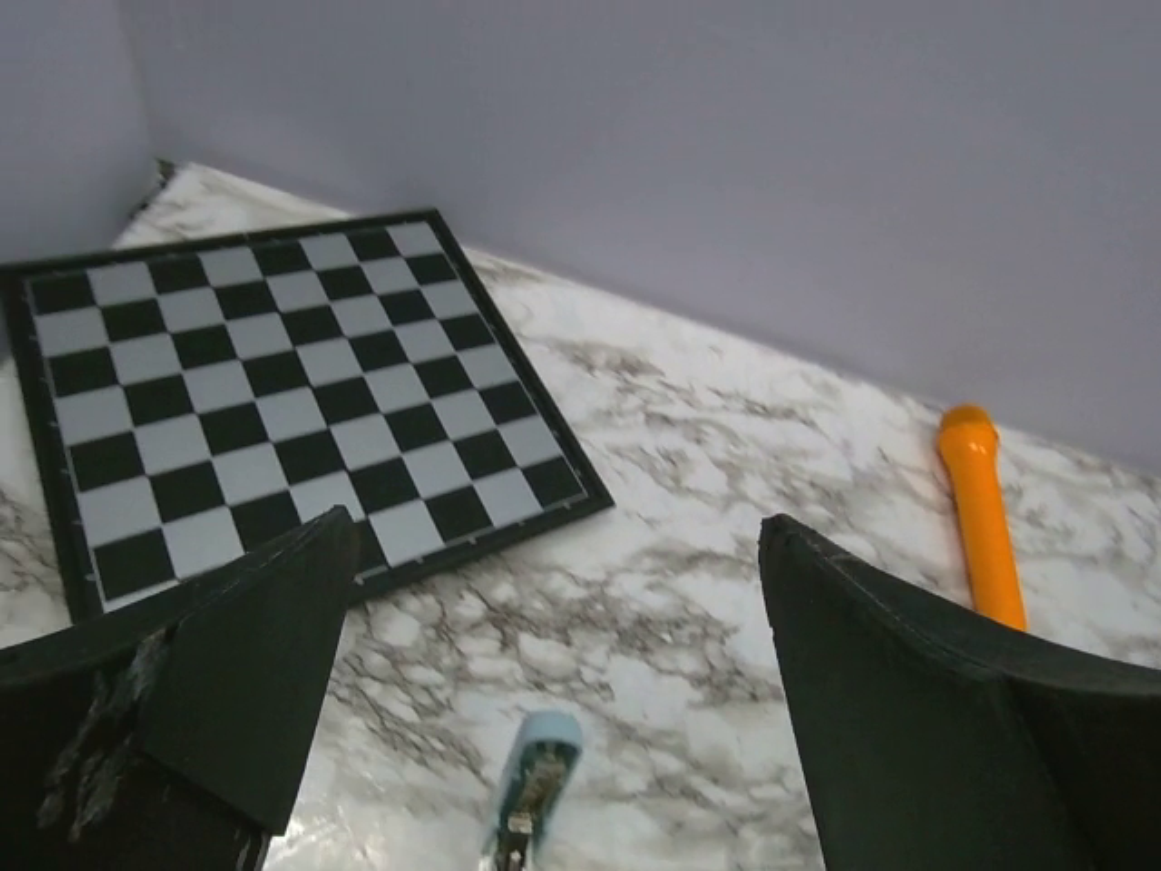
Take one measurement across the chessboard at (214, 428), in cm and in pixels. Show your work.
Actual span: about 31.9 cm
Opposite edges: (36, 452), (543, 385)
Apparent span = sqrt((543 - 36)^2 + (452 - 385)^2) = 511 px
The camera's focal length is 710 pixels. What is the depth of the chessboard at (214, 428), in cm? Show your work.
Distance = focal length * actual span / apparent span = 710 * 31.9 / 511 = 44.3 cm
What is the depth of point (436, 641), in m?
0.429
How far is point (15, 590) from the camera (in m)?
0.382
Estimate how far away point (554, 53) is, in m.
0.498
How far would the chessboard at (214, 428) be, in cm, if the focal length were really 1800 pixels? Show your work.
Distance = focal length * actual span / apparent span = 1800 * 31.9 / 511 = 112.4 cm
